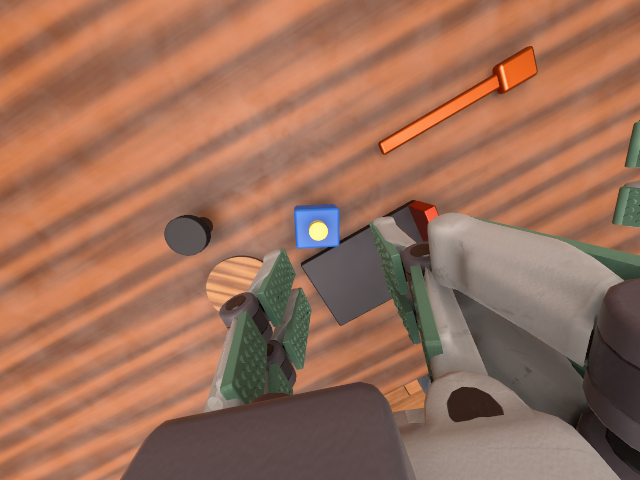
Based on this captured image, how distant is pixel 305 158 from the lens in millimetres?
292

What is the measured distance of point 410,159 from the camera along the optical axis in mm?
304

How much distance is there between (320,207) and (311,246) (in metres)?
0.049

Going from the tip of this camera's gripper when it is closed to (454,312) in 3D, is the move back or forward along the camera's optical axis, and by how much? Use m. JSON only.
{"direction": "back", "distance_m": 0.068}

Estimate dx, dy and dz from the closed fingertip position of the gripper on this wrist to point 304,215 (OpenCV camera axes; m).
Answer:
(-0.029, -0.054, 0.144)

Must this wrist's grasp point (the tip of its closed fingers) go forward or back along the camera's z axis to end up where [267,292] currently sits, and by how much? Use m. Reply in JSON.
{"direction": "back", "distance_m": 0.029}

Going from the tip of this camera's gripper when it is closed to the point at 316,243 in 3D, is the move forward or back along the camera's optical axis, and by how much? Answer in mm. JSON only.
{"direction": "forward", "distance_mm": 156}

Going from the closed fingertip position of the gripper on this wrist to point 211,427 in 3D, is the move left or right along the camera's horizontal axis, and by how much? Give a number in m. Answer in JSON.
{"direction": "left", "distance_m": 0.024}

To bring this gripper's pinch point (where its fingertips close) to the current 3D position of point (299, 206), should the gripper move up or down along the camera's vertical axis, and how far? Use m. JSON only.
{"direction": "up", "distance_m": 0.068}

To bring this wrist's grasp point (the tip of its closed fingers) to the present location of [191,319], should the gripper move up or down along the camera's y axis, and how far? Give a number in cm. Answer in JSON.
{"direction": "down", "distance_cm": 9.1}

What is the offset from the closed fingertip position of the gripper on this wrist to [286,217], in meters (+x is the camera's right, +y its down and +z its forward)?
(-0.056, -0.055, 0.178)

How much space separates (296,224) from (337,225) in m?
0.050

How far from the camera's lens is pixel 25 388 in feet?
1.151

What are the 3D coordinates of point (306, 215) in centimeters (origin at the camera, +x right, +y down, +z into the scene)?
(-1.6, -2.9, 27.8)

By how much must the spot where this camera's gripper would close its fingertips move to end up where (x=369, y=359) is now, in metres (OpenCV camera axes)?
(0.073, 0.178, 0.263)

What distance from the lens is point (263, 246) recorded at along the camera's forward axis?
1.051 ft

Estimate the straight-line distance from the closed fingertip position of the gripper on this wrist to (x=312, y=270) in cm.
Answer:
19.4

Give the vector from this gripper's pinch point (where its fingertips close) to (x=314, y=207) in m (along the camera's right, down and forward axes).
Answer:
(-0.018, -0.065, 0.152)

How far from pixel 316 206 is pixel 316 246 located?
0.050 meters

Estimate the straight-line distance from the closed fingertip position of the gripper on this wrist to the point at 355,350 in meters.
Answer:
0.304
